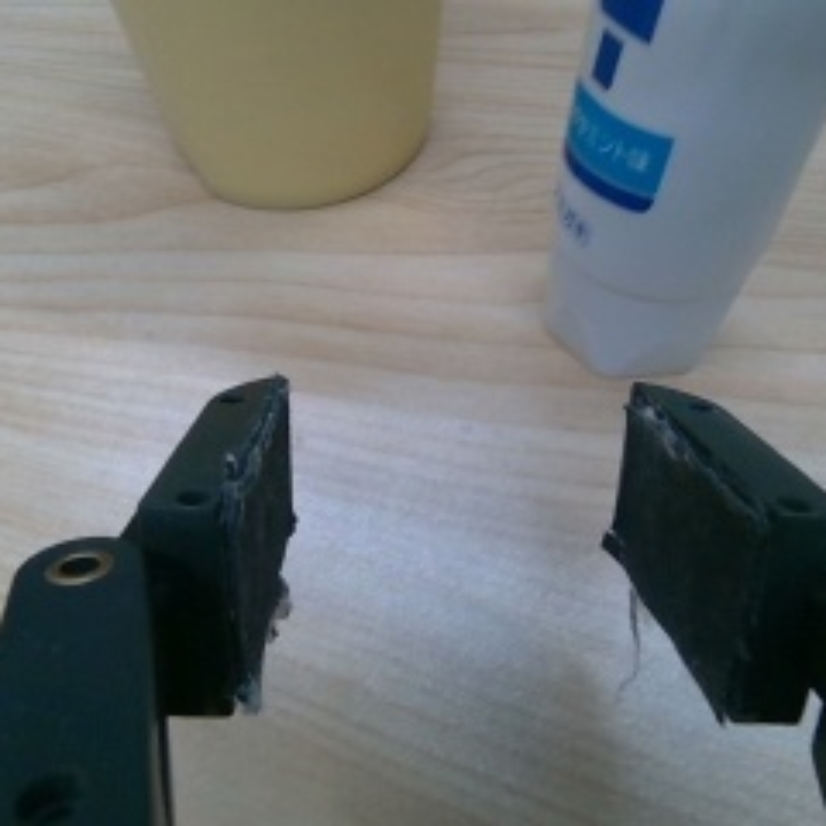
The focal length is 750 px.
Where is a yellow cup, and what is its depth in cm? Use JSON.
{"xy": [290, 77], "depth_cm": 15.7}
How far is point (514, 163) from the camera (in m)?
0.197
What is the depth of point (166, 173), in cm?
20.2
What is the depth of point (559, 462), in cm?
14.5
